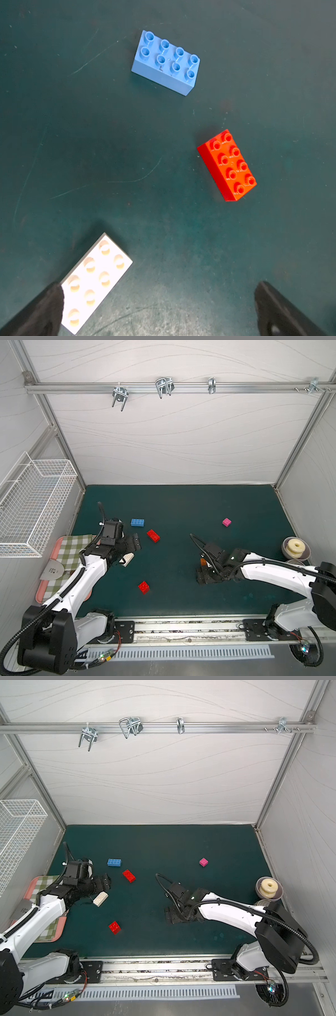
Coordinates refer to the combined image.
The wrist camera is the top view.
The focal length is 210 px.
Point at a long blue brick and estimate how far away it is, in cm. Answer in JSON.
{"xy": [165, 62], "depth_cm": 19.9}
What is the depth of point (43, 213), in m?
0.172
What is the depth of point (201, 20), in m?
0.243
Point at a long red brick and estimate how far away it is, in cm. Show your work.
Position in the image: (226, 164)
Edges: (212, 138), (243, 195)
Apparent size = √((243 - 212)² + (195 - 138)²) = 65 px
Real size ≈ 6.1 cm
Distance from the camera = focal length × real size / apparent size = 210 × 6.1 / 65 = 19.7 cm
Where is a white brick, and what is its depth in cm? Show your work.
Position in the image: (95, 282)
Edges: (71, 270), (105, 296)
Apparent size = √((105 - 71)² + (296 - 270)²) = 43 px
Real size ≈ 3.2 cm
Distance from the camera = focal length × real size / apparent size = 210 × 3.2 / 43 = 15.6 cm
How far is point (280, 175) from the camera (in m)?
0.249
